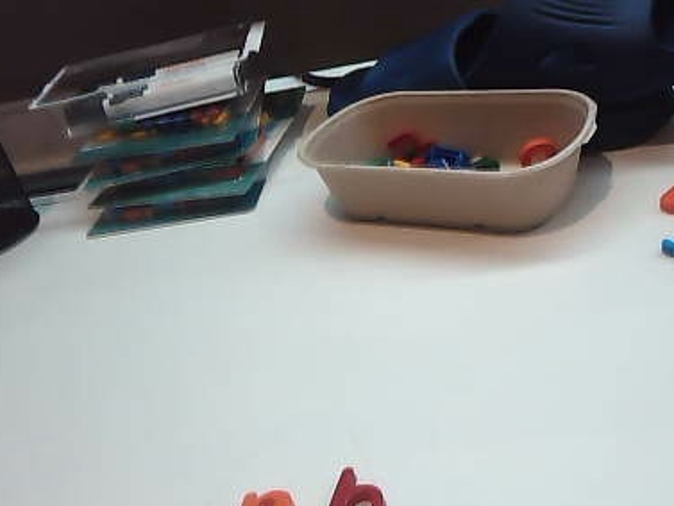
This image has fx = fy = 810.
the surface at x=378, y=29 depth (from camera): 71.7 cm
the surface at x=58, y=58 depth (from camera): 77.5 cm
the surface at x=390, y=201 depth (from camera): 50.5 cm
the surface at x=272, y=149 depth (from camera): 64.0 cm
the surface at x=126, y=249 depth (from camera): 58.7 cm
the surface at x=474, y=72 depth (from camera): 55.2 cm
